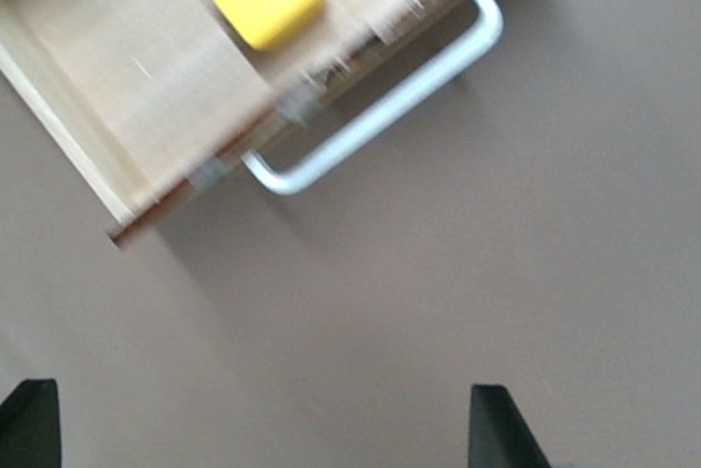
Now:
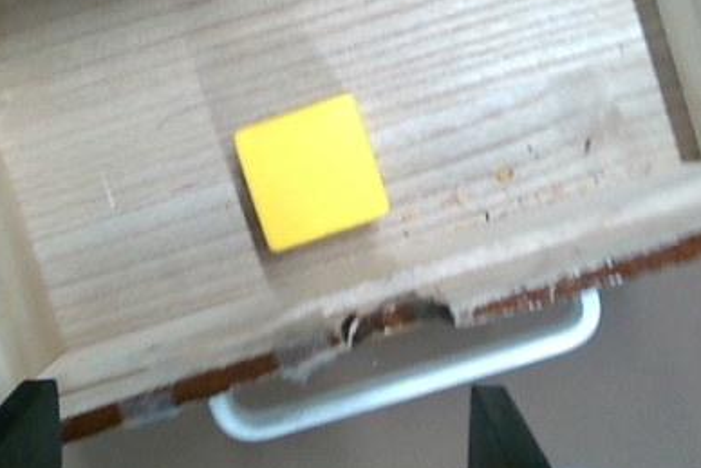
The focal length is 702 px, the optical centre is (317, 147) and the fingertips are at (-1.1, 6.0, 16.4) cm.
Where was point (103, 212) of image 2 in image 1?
[144, 83]
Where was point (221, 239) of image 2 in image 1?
[226, 69]
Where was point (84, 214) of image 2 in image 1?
[131, 90]
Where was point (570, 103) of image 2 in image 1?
out of view
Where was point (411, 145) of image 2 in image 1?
out of view
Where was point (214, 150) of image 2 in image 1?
[203, 13]
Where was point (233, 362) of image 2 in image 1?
[248, 120]
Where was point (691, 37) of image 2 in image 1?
out of view
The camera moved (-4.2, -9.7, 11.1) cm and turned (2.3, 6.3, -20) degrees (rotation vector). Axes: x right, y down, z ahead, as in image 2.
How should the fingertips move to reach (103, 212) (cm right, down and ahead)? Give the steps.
Same point in image 1: (144, 83)
Lens distortion: small
Corrected for the turn = (144, 83) rotated by (-2.3, -6.3, 20) degrees = (91, 39)
Disparity in y = 39 − 212 = -173 px
Pixels from centre = 39 − 147 = -108 px
Depth = (focal length × move down − pixels from centre × move ahead) ÷ disparity = (702 × (-9.7) − (-108) × 11.1) ÷ (-173) = (-6809.4 − (-1198.8)) ÷ (-173) = -5610.6 ÷ (-173) = 32.4 cm
Right of the camera = (x − centre x) × depth ÷ focal length = (103 − 317) × 32.4 ÷ 702 = -9.9 cm
Down from the camera = (y − centre y) × depth ÷ focal length = (212 − 147) × 32.4 ÷ 702 = 3.0 cm
From the fingertips = (right, down, depth) − fingertips = (-9.9, 3.0, 32.4) − (-1.1, 6.0, 16.4) = (-8.8, -3.0, 16.0) cm
Is that point where the fingertips would close? no
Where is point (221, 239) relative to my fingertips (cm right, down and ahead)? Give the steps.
Same point in image 1: (226, 69)
Lens distortion: small
Corrected for the turn = (226, 69) rotated by (-2.3, -6.3, 20) degrees = (176, 56)
Disparity in y = 56 − 239 = -183 px
Pixels from centre = 56 − 147 = -91 px
Depth = (focal length × move down − pixels from centre × move ahead) ÷ disparity = (702 × (-9.7) − (-91) × 11.1) ÷ (-183) = (-6809.4 − (-1010.1)) ÷ (-183) = -5799.3 ÷ (-183) = 31.7 cm
Right of the camera = (x − centre x) × depth ÷ focal length = (221 − 317) × 31.7 ÷ 702 = -4.3 cm
Down from the camera = (y − centre y) × depth ÷ focal length = (239 − 147) × 31.7 ÷ 702 = 4.2 cm
From the fingertips = (right, down, depth) − fingertips = (-4.3, 4.2, 31.7) − (-1.1, 6.0, 16.4) = (-3.2, -1.8, 15.3) cm
Is that point where the fingertips would close? no
